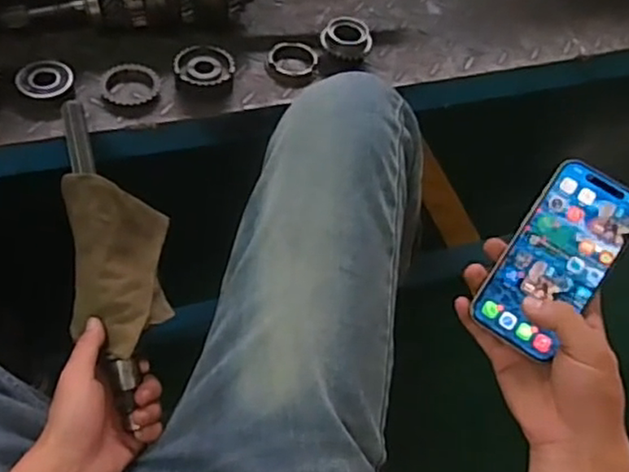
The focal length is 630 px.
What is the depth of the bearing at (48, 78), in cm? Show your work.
Endpoints: (13, 81), (74, 81)
Physical size ≈ 5.7 cm
Size in the image = 74 − 13 = 61 px
Depth = focal length × physical size / size in the image = 630 × 5.7 / 61 = 58.9 cm
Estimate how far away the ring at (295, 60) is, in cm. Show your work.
Endpoints: (266, 63), (318, 63)
Physical size ≈ 5.3 cm
Size in the image = 318 − 266 = 52 px
Depth = focal length × physical size / size in the image = 630 × 5.3 / 52 = 64.2 cm
